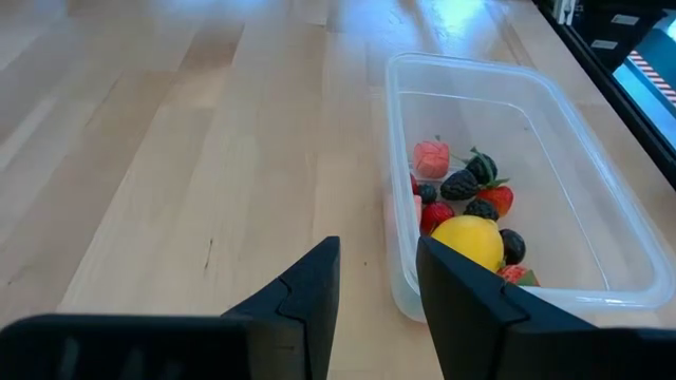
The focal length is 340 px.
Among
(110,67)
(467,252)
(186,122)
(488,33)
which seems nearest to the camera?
(467,252)

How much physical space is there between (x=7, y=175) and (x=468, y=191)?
0.343 m

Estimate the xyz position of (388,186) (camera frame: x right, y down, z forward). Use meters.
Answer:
(0.039, -0.006, 0.285)

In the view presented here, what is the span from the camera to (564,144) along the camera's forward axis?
265mm

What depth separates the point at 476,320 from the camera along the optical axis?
0.215 feet

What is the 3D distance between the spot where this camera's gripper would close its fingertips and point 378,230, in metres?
0.150

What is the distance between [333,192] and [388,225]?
51 mm

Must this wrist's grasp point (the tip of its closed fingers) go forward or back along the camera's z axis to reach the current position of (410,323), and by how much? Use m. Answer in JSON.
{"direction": "forward", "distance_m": 0.109}

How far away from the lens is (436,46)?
43.0 cm

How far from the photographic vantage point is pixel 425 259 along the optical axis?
0.305 ft

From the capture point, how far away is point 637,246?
0.199m

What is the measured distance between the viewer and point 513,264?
0.244 meters

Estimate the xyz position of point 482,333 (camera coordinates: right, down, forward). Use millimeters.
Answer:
(27, 26, 64)

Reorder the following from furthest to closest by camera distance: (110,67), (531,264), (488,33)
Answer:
(488,33)
(110,67)
(531,264)

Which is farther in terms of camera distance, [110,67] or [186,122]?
[110,67]

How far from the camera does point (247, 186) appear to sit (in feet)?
0.876

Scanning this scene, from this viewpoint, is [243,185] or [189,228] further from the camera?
[243,185]

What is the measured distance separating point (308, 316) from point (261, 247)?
0.594 feet

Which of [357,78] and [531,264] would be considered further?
[357,78]

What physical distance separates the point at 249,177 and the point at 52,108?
187 mm

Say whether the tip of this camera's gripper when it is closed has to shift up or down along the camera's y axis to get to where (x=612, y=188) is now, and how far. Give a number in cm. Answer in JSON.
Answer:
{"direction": "up", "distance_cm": 2.2}

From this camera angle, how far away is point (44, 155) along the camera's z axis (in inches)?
10.20

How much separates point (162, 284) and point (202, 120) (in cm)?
15.3

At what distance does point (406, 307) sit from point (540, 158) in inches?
8.66

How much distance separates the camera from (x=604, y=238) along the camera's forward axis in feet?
0.872

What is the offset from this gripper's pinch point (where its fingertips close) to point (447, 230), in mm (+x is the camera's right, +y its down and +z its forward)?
(63, 7, 126)

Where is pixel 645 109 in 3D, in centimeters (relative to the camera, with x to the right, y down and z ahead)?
(33.3, -9.2, 37.0)
